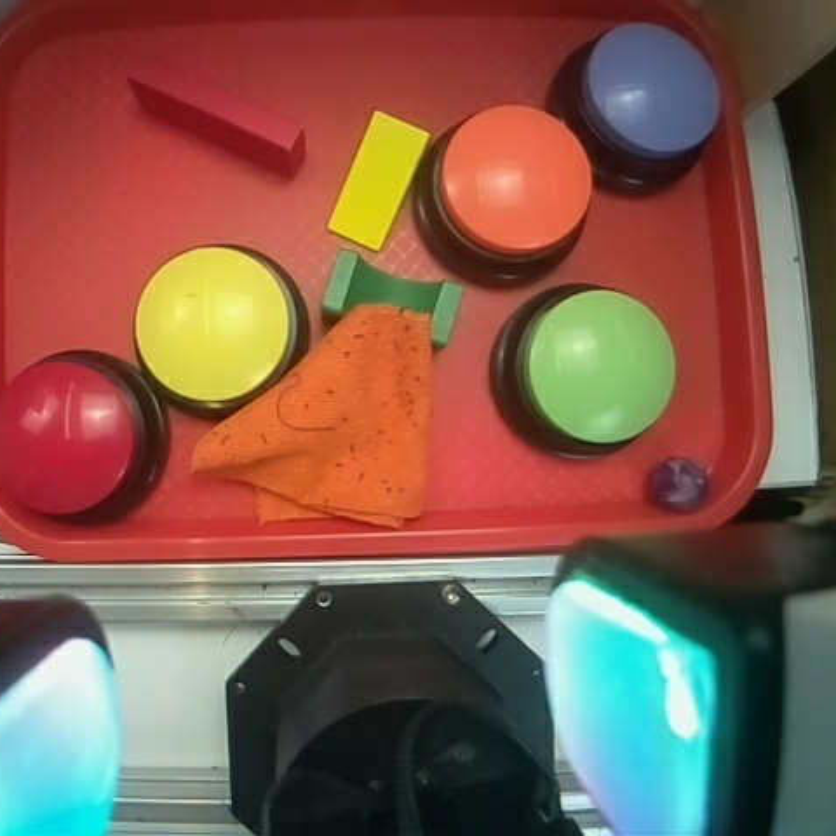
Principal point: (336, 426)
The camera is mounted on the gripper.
Prompt: x, y, z in millimeters of the small purple ball relative to the camera (x forward, y right, z up)?
Response: (275, 168, -28)

